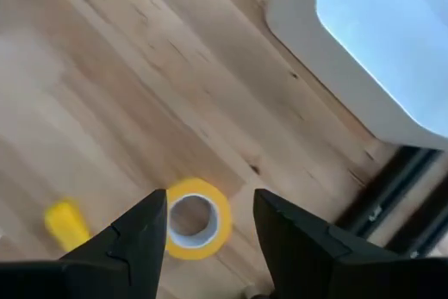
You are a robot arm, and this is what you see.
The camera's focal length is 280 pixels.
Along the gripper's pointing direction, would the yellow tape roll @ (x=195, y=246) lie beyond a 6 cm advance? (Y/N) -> Y
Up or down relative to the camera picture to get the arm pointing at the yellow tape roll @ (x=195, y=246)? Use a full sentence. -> Per the wrist feed, pointing the jaws at the yellow tape roll @ (x=195, y=246) needs a move down.
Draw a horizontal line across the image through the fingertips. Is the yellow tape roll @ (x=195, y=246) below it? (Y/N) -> Y.
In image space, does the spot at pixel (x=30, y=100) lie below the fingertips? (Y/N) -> N.
